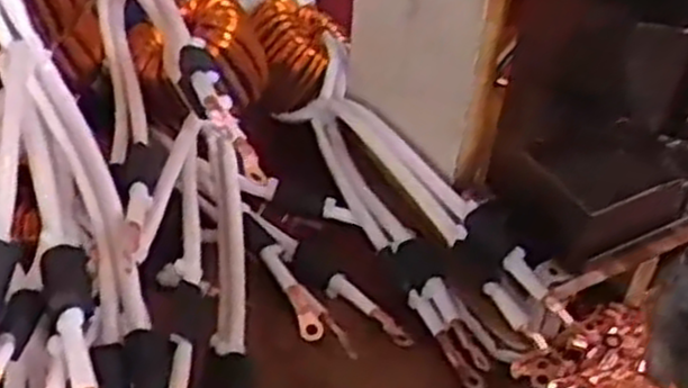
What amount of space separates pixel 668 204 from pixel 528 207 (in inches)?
2.90

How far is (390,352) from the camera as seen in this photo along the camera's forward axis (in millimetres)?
483

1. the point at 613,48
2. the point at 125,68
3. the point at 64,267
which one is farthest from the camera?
the point at 125,68

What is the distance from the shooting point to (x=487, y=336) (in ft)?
1.62

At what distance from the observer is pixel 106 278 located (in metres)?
0.41

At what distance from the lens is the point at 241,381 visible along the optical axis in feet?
1.51

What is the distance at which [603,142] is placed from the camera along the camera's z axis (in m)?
0.47

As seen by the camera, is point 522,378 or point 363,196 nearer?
point 522,378

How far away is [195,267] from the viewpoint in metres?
0.43

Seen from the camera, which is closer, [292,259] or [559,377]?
[559,377]

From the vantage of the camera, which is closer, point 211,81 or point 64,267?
point 64,267

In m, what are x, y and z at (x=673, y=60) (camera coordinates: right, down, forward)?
(0.146, -0.059, 0.393)

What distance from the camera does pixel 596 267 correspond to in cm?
47.6

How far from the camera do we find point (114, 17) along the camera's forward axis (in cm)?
53.7

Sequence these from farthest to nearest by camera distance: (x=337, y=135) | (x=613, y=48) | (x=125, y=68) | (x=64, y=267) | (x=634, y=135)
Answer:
(x=337, y=135)
(x=125, y=68)
(x=634, y=135)
(x=613, y=48)
(x=64, y=267)

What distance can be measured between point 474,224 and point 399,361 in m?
0.08

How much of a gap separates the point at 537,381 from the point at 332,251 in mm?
142

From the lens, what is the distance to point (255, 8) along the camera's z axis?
0.59 metres

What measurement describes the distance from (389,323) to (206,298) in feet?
0.34

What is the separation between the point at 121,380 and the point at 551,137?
0.25 meters

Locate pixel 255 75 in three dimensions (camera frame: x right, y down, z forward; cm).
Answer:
(-5.3, -7.1, 53.8)

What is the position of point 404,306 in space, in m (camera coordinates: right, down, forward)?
(0.034, 0.063, 0.504)

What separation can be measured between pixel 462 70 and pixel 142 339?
0.23 metres
